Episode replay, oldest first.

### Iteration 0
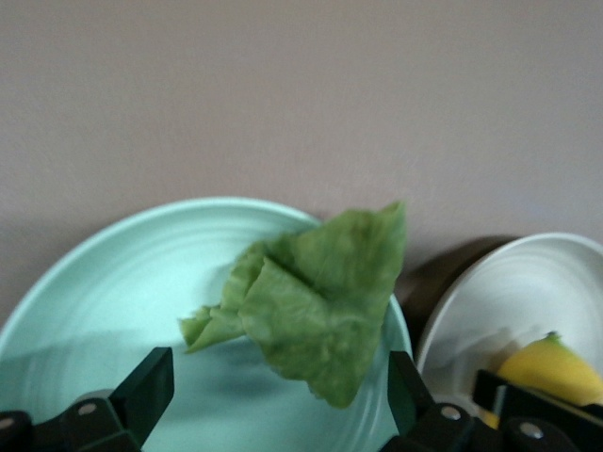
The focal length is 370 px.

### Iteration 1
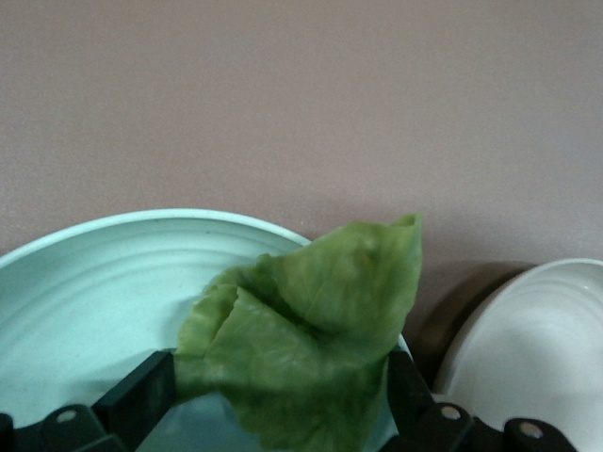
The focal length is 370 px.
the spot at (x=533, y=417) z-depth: 21 cm.
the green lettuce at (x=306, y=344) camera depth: 14 cm.
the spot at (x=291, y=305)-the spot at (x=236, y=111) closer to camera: The spot at (x=291, y=305).
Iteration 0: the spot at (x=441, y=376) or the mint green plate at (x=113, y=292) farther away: The spot at (x=441, y=376).
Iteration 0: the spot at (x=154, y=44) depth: 18 cm.
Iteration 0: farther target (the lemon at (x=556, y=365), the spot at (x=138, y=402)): The lemon at (x=556, y=365).
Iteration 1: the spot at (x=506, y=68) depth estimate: 23 cm.
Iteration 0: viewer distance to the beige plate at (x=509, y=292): 25 cm.
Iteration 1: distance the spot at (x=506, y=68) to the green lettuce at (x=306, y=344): 21 cm.
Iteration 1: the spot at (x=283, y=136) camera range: 17 cm.
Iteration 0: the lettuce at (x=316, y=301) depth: 18 cm.
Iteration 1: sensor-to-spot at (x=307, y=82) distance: 18 cm.
